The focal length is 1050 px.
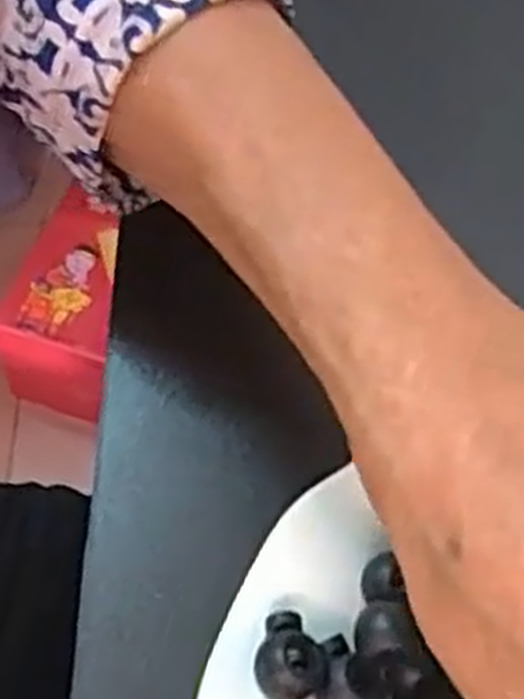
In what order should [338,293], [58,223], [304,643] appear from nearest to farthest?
1. [338,293]
2. [304,643]
3. [58,223]

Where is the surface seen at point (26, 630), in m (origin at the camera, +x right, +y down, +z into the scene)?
(-0.107, 0.127, 0.510)

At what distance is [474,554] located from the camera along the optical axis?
0.193 metres

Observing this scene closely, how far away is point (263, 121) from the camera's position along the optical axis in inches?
9.67

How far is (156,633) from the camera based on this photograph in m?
0.276

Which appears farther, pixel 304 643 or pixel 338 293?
pixel 304 643

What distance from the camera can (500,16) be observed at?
468 millimetres

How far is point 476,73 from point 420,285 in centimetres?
31.8

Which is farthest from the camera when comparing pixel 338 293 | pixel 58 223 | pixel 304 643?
pixel 58 223

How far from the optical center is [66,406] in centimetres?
112.5

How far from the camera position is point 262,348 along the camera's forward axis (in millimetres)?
336

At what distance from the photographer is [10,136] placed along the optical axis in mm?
1195

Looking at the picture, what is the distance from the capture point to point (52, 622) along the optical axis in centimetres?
51.2

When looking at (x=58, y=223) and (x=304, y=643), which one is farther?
(x=58, y=223)

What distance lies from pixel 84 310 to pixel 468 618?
90.9 cm

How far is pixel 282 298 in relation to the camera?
8.98 inches

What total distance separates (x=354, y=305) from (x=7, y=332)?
2.896ft

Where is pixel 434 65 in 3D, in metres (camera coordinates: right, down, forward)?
(0.086, -0.142, 0.510)

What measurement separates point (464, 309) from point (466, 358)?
1.3cm

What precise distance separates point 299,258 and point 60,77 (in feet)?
0.273

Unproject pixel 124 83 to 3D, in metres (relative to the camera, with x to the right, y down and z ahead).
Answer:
(-0.033, -0.064, 0.249)

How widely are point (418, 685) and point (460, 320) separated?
0.096 m
